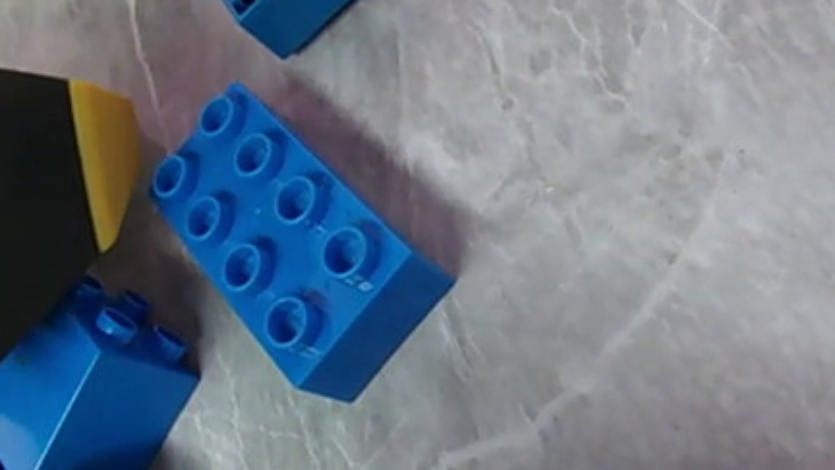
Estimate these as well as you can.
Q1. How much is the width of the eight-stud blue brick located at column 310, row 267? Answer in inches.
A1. 1.2

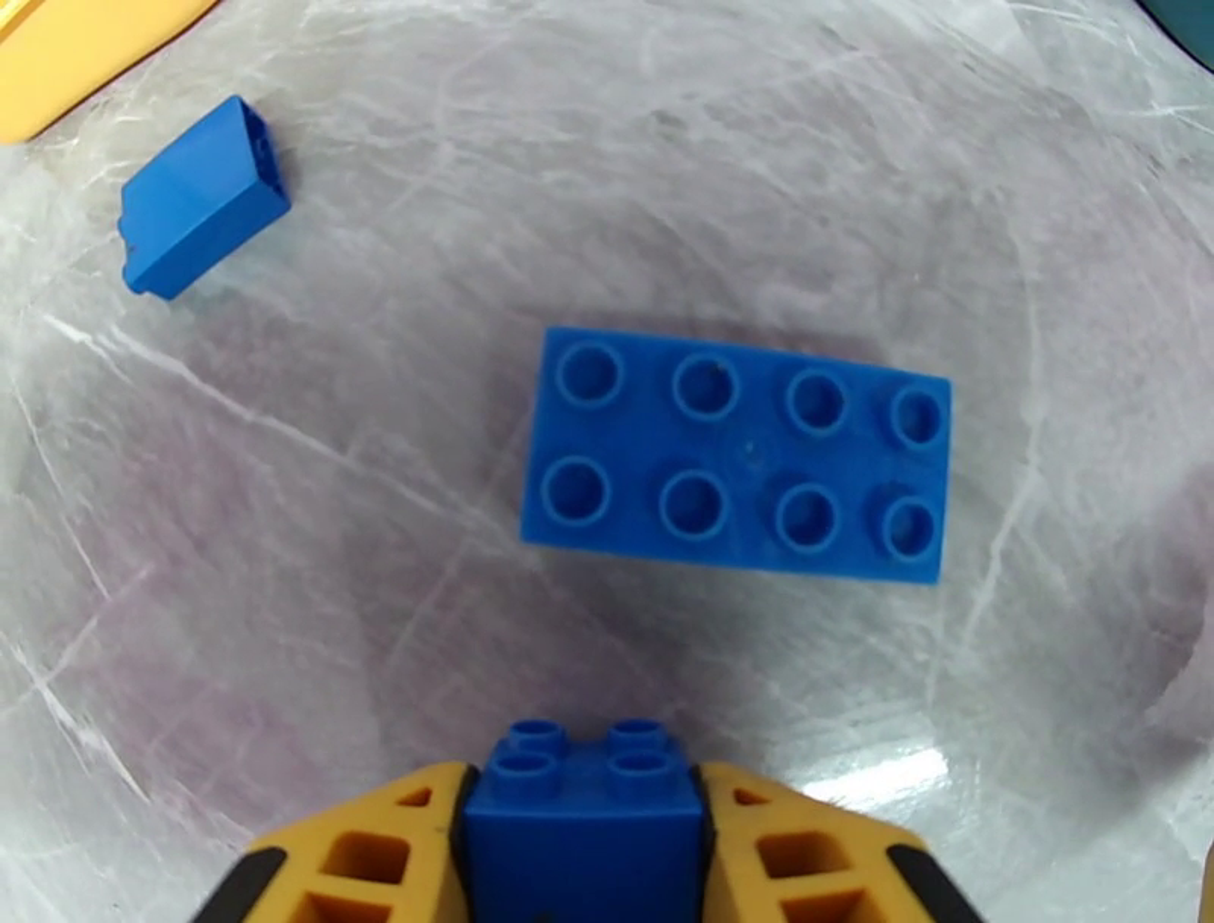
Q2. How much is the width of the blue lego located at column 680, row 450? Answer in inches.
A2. 1.2

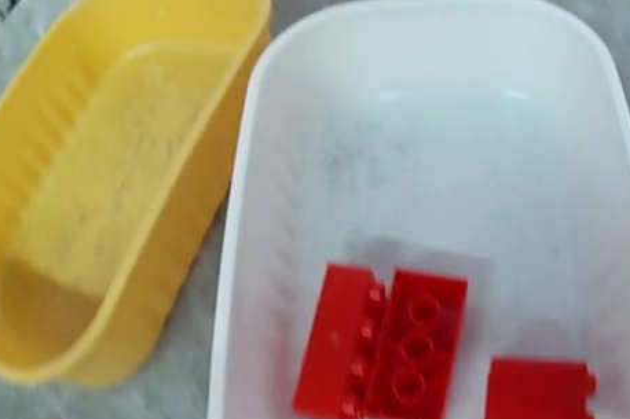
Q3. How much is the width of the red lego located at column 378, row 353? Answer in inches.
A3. 2.3

